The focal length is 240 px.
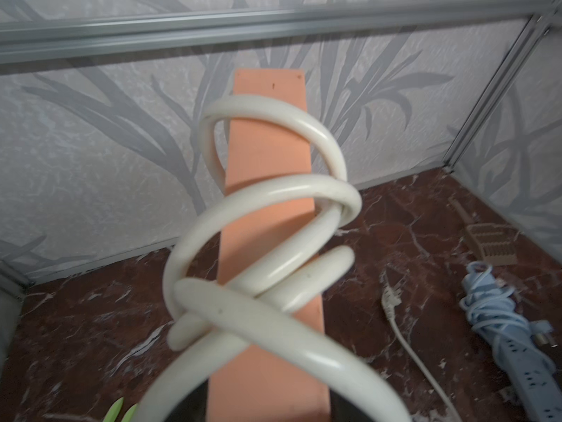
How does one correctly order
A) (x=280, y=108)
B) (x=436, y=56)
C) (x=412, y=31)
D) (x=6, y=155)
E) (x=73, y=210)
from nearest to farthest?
1. (x=280, y=108)
2. (x=6, y=155)
3. (x=73, y=210)
4. (x=412, y=31)
5. (x=436, y=56)

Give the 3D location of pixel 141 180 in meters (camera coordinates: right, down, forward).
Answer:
(-0.270, -0.056, 0.444)

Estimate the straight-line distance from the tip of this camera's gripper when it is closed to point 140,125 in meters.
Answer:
0.410

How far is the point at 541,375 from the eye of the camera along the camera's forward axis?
381mm

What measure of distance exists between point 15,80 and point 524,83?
1014 mm

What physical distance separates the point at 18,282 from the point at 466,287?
89.1 cm

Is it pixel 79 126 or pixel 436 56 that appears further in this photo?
pixel 436 56

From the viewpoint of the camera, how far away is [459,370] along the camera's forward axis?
1.362 feet

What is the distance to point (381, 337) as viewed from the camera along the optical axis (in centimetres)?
44.1

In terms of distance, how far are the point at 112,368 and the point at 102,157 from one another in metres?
0.333

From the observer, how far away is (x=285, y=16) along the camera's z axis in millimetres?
334

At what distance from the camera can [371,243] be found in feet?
1.874

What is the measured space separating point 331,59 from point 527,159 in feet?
1.996

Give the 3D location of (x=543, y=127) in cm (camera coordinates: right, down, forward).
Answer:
(64.4, -19.1, 60.9)

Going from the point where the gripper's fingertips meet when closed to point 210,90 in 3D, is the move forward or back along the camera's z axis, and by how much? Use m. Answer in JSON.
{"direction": "forward", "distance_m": 0.297}

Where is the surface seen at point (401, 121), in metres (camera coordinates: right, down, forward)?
(0.312, -0.220, 0.631)

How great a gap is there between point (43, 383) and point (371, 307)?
577 mm

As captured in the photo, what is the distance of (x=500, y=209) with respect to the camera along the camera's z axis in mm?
737

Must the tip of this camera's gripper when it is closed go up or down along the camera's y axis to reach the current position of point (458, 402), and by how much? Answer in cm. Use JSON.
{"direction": "down", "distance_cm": 23.3}

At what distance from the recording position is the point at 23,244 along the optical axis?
1.398 ft

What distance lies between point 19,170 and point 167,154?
0.707ft

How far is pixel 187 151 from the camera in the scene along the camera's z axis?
1.461ft

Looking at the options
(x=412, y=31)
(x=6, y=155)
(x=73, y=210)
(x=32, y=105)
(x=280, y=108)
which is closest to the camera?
(x=280, y=108)

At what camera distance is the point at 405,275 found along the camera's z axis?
1.714 ft

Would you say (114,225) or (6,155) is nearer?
(6,155)

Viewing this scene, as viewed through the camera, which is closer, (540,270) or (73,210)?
(73,210)

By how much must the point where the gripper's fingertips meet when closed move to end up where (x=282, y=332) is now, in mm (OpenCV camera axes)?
(5, -27, -48)
